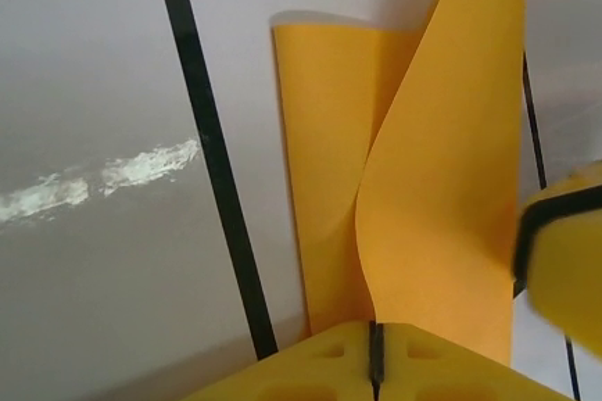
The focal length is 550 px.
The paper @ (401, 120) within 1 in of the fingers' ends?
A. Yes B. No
B.
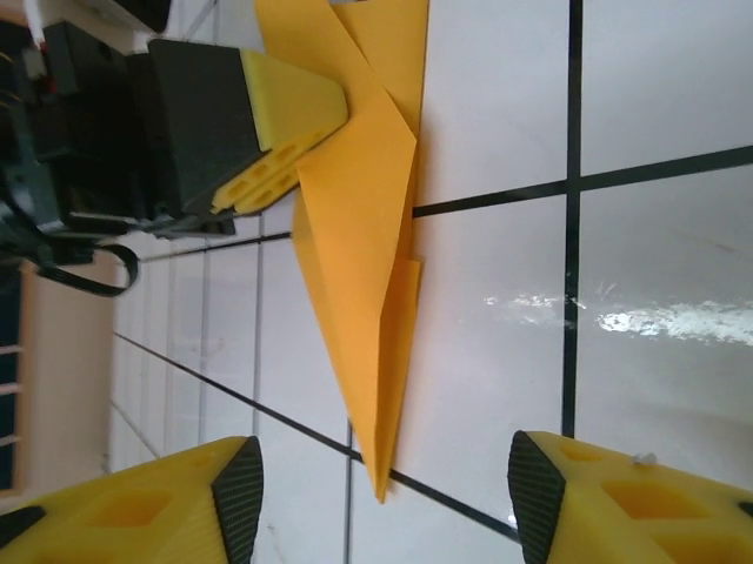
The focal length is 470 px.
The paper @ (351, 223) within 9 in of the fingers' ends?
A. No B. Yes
B.
